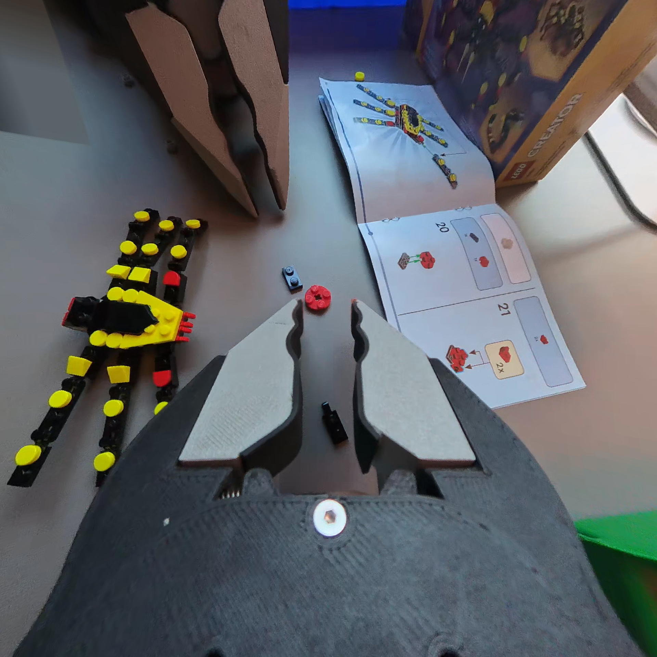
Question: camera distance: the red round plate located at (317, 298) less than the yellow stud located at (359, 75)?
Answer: Yes

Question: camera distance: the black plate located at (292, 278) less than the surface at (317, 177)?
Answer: Yes

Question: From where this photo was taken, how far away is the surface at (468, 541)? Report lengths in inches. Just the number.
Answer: 1.9

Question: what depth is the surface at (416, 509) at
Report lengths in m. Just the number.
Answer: 0.051

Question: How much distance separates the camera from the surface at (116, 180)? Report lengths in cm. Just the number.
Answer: 19.3

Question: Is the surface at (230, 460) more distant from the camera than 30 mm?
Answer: Yes

